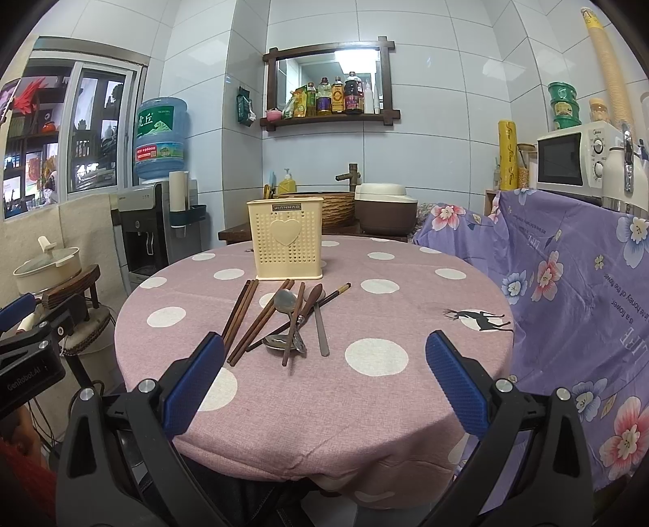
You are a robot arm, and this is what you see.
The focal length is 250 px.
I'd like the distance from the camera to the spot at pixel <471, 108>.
100.4 centimetres

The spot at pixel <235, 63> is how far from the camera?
90.8 centimetres

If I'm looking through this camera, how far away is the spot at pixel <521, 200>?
75.3 centimetres

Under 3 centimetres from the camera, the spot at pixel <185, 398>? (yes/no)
no

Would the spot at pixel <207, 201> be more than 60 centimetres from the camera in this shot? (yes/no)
yes

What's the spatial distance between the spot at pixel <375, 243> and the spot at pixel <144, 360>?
68.1 centimetres

